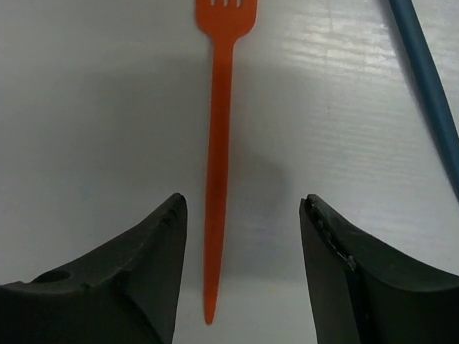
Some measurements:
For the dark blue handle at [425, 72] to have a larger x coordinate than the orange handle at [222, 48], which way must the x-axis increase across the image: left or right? Right
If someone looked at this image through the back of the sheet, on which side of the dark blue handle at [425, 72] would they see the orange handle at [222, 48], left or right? Right
